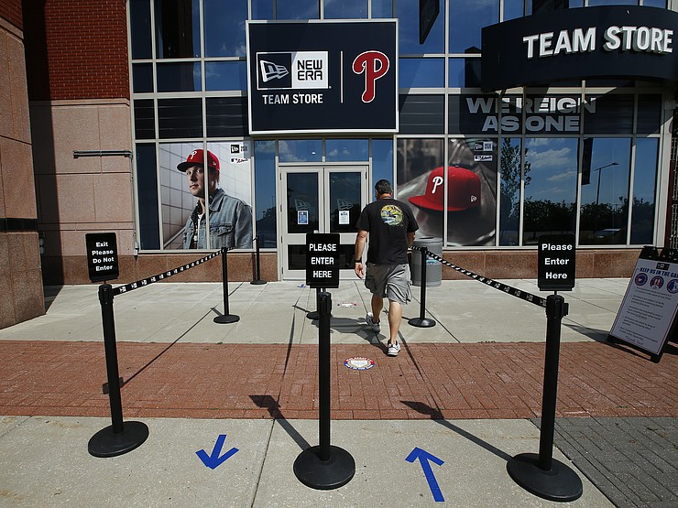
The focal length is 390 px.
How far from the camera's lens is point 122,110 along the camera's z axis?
9332 mm

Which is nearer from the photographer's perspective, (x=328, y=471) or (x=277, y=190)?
(x=328, y=471)

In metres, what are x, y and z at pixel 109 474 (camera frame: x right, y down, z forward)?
(-1.57, 1.51, 2.64)

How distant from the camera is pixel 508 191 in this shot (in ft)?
32.3

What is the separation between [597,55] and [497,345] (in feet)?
23.2

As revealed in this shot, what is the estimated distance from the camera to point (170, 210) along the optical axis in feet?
31.8

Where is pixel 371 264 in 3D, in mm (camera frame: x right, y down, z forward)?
(414, 128, 4938)

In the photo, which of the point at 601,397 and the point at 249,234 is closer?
the point at 601,397

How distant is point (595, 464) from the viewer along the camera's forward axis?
2.75 metres

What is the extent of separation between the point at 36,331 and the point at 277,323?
3.63 m

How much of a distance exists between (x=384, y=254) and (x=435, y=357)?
1400mm

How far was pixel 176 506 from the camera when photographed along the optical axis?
92.5 inches

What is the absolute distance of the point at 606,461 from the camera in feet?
9.12

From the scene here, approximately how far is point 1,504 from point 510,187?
1039 cm

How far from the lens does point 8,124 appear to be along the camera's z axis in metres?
6.19

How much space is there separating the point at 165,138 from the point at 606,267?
38.2ft

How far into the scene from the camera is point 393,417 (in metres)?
3.35

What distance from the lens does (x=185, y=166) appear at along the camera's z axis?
31.9ft

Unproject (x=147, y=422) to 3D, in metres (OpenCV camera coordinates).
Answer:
(-1.63, 1.43, 3.28)

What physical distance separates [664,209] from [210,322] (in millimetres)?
11268

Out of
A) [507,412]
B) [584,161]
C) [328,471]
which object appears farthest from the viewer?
[584,161]

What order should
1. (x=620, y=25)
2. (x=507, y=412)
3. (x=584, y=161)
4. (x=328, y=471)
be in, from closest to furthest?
(x=328, y=471) < (x=507, y=412) < (x=620, y=25) < (x=584, y=161)
